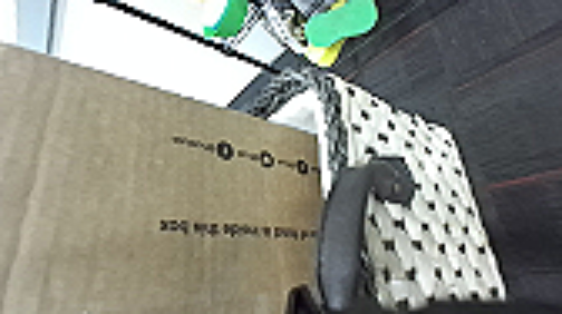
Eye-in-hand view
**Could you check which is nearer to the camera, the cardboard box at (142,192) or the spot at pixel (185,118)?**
The cardboard box at (142,192).

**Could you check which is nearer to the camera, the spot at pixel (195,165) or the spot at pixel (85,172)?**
The spot at pixel (85,172).

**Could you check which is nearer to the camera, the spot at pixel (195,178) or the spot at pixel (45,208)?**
The spot at pixel (45,208).

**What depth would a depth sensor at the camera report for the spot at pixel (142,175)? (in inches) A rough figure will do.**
Around 7 in.

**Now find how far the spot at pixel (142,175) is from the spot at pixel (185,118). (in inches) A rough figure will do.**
Around 2 in.

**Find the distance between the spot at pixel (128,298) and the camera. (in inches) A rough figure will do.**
Around 6 in.

